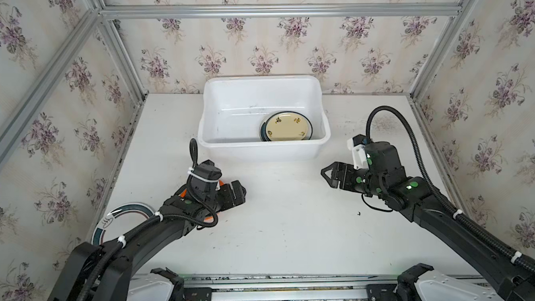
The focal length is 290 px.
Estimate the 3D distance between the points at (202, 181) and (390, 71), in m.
0.920
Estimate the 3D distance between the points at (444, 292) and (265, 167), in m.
0.616
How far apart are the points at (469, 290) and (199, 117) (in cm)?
80.9
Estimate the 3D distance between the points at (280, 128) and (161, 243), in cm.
61.4
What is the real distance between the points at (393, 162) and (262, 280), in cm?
48.8
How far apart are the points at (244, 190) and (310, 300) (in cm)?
33.8
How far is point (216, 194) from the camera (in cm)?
76.9
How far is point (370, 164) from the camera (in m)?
0.650
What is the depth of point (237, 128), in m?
1.106
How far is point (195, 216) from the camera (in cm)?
62.8
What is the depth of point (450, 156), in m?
1.078
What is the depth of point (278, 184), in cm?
97.6
